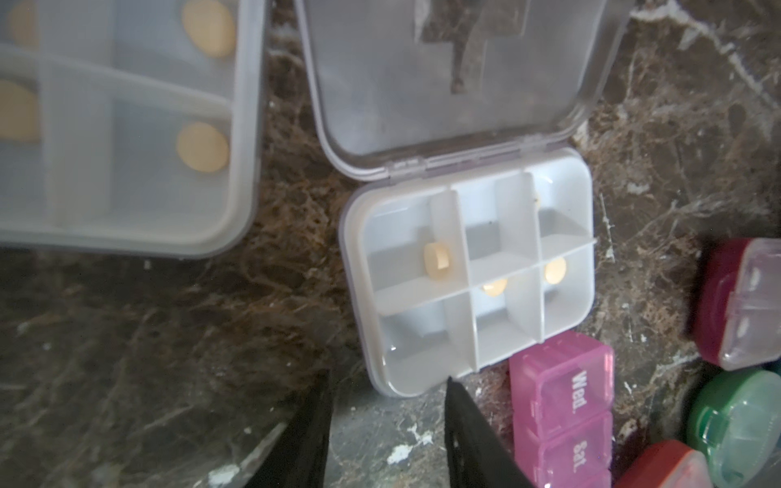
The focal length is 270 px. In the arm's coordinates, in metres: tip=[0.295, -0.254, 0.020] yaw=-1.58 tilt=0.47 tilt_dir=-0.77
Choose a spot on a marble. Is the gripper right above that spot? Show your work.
Marble: pixel (161, 358)
Spot straight below the gripper: (387, 399)
Offset right in the image ~ -0.066 m
Offset up in the image ~ 0.021 m
Image right, in the arm's axes = (cos(yaw), sin(yaw)) = (cos(-1.58), sin(-1.58)) = (-0.009, -1.000)
Image up, in the arm's axes = (-sin(yaw), cos(yaw)) = (1.000, -0.009)
Move = offset right * image right + offset up * image up = -0.066 * (-0.009, -1.000) + 0.021 * (1.000, -0.009) = (0.022, 0.066) m
New position = tip + move = (0.295, -0.254) + (0.022, 0.066) = (0.317, -0.188) m
Distance to move = sqrt(0.022**2 + 0.066**2) = 0.070 m
Lined up (within 0.02 m)? 0.070 >= 0.02, so no
